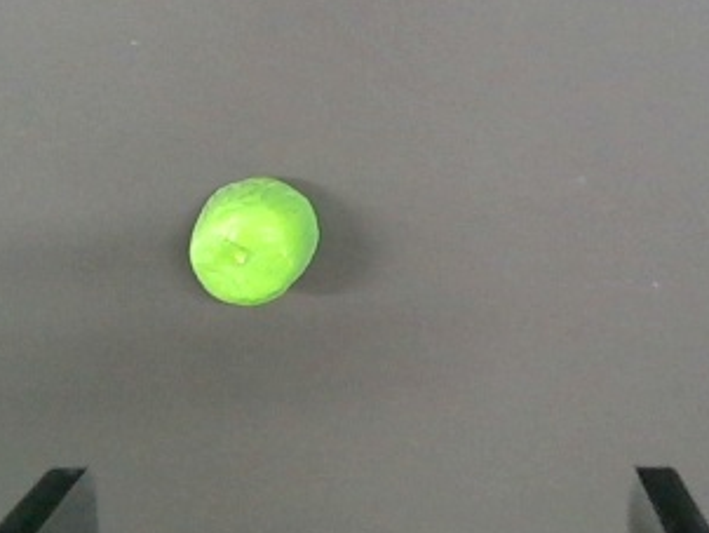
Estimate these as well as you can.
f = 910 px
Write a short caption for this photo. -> Bright green fruit-like object on a gray surface
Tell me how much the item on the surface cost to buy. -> I can't tell its price from the photo.
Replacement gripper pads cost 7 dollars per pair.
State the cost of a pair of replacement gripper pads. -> 7 dollars
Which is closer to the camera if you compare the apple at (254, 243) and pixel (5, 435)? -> apple at (254, 243)
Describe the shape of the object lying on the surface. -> Roundish, slightly uneven
